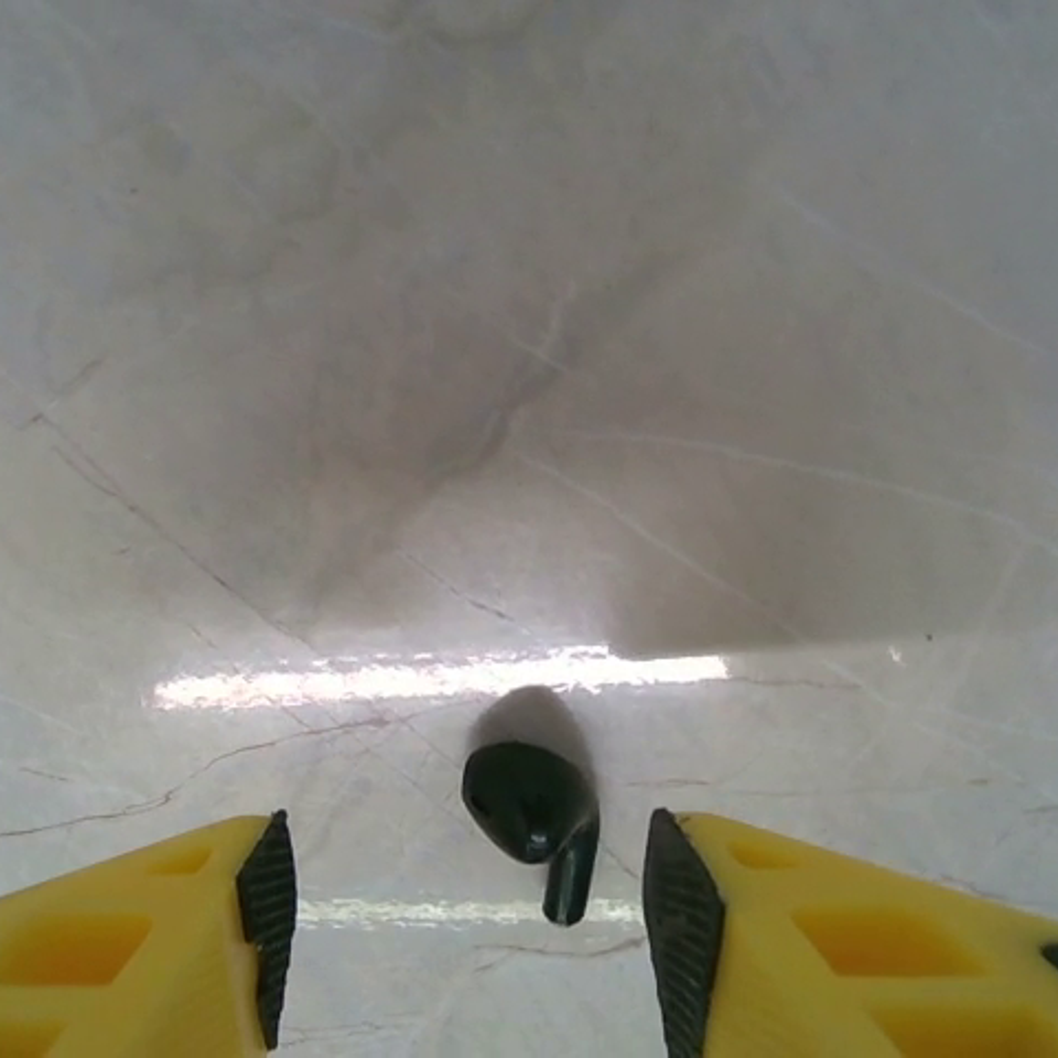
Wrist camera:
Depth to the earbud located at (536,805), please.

11.0 cm

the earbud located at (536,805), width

1.4 cm

